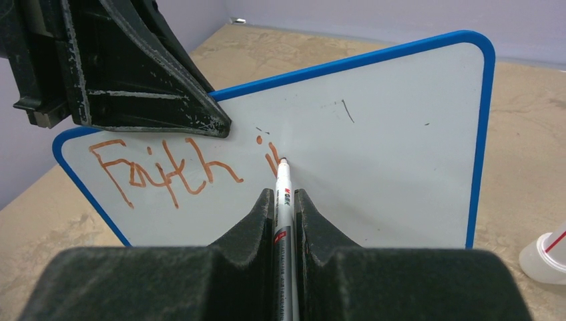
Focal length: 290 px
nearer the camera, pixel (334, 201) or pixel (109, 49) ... pixel (109, 49)
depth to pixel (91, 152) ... 8.2 inches
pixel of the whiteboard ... (387, 134)
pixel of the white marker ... (283, 182)
